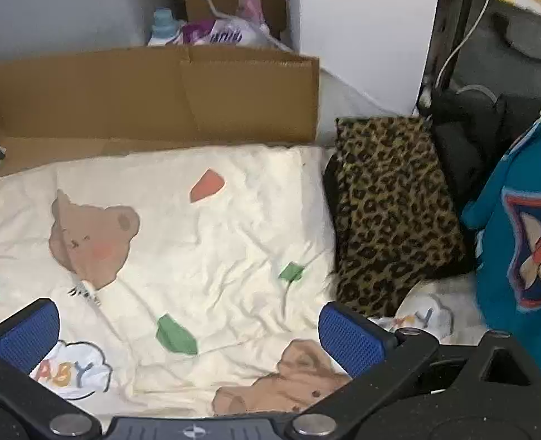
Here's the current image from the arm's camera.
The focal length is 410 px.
The estimated depth of the bear-print sheet at pixel (x=229, y=218) from the camera is 26 inches.
In camera coordinates, the spot at pixel (x=279, y=8) has a depth of 34 inches.
The actual distance between the spot at pixel (x=147, y=294) and the bear-print sheet at pixel (x=229, y=218) is close to 7 inches.
